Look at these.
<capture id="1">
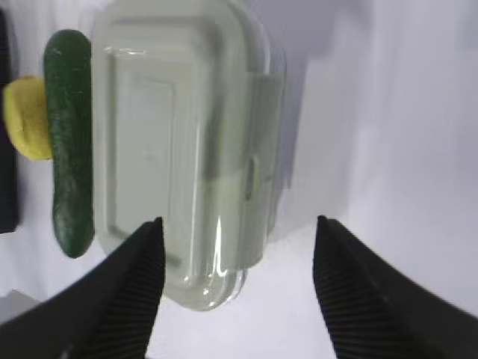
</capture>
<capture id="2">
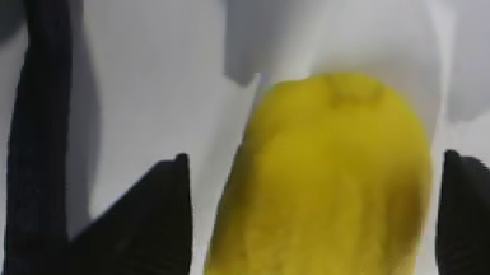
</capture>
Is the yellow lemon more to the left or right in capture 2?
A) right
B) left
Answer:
A)
